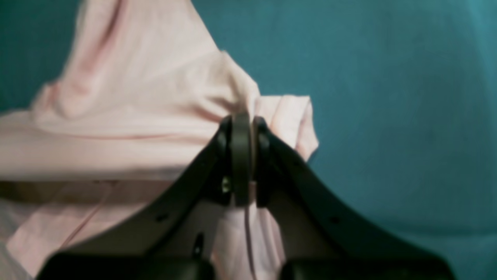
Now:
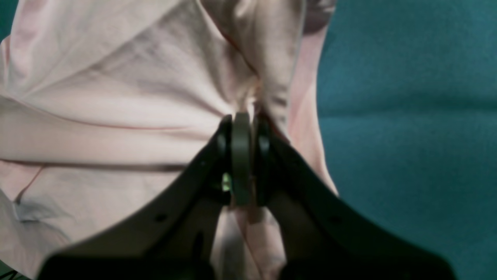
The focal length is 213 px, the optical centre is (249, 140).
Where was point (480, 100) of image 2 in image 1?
[405, 225]
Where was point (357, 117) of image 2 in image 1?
hidden
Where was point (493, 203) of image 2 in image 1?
out of view
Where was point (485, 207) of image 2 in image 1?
out of view
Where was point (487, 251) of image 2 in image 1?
out of view
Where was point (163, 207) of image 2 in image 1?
on the gripper
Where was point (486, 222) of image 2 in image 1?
out of view
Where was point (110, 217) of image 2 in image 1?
out of view
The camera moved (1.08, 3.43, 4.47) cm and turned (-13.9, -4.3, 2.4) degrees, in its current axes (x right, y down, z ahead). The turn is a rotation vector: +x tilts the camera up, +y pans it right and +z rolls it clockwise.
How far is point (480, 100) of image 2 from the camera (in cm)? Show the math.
Same point in image 1: (405, 225)
Lens distortion: too large to triangulate
Depth ~ 9.1 cm
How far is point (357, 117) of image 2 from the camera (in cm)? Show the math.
Same point in image 1: hidden, so can't triangulate
Depth ~ 10.4 cm
